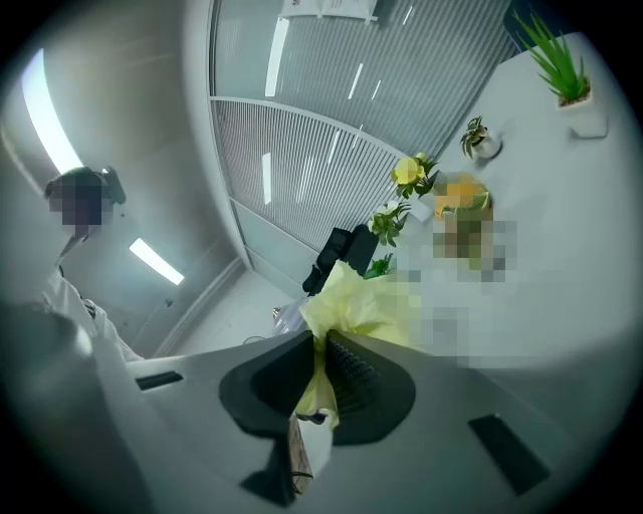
Input: What distance is the yellow cloth seen at [348, 302] from the camera at, in m?
Output: 0.12 meters.
Input: Checking: how far is the point at [296, 275] from my camera right now, in m?
Output: 2.33 meters.
Input: What's the distance from my viewpoint to the point at [186, 280], in m?
Output: 2.46 meters.
Input: Need the closer of the point at [187, 275] and the point at [375, 225] to the camera.
Output: The point at [375, 225].
Input: How far off is the point at [199, 295] from whoever took this picture, in m?
Output: 2.90 meters.
Input: the point at [248, 129] vs the point at [410, 175], which is further away
Output: The point at [248, 129].
Input: Calculate the distance from the point at [187, 275] to the yellow cloth seen at [348, 302]. I need it in m.
Output: 3.52 meters.
